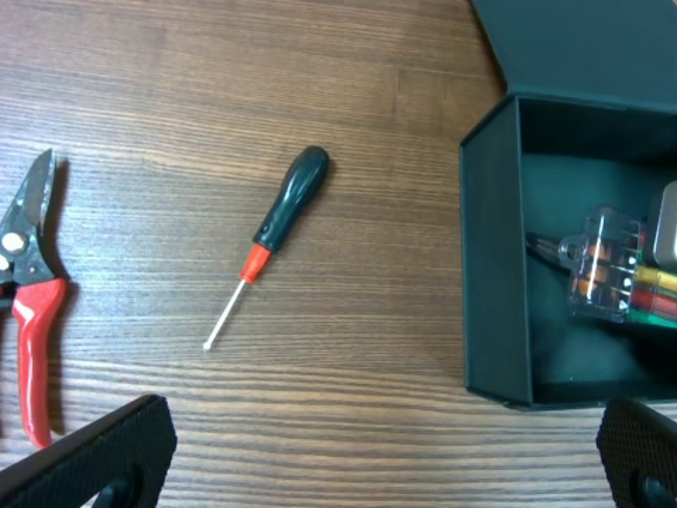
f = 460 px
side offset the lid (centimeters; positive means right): 15
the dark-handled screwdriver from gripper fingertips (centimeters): 22
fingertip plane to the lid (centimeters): 27
